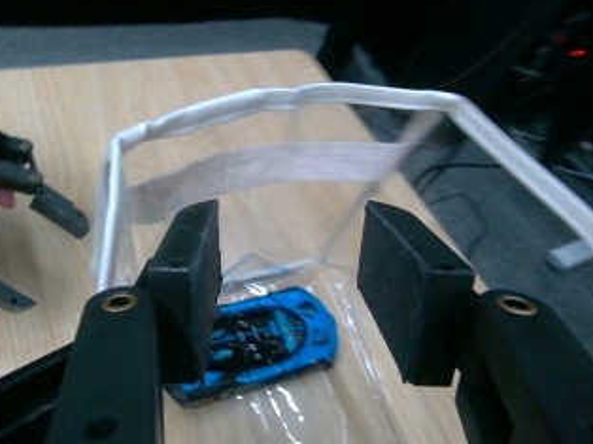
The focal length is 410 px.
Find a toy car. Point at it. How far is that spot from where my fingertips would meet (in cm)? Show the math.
Where the fingertips would meet: pixel (283, 241), depth ≈ 11.2 cm
Toy car: pixel (274, 333), depth ≈ 30.9 cm
Ahead = object depth - fingertip depth = 30.9 - 11.2 = 19.7 cm
Right of the fingertips ≈ 0.9 cm
Down from the fingertips ≈ 8.1 cm
Distance = √(ahead² + right² + down²) = √(19.7² + 0.9² + 8.1²) = 21.3 cm
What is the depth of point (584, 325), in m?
1.192
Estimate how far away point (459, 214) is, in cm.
135.4
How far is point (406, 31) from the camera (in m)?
1.380
